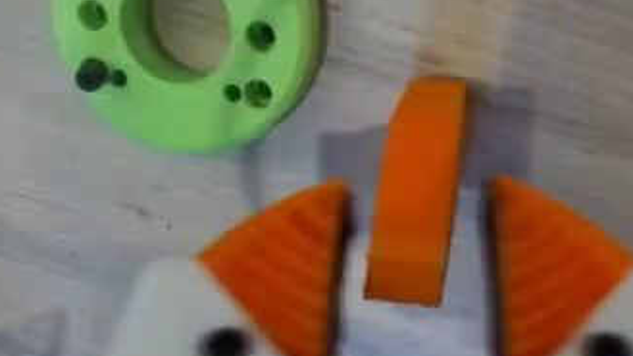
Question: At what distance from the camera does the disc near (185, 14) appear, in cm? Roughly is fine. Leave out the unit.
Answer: 25

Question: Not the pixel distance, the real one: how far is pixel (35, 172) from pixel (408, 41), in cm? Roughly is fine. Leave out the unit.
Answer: 16

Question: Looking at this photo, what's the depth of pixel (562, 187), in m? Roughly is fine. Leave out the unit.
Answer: 0.24

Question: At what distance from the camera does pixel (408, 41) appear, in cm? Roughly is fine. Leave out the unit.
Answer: 24

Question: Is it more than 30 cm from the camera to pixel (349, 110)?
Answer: No

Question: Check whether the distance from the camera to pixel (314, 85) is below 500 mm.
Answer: Yes

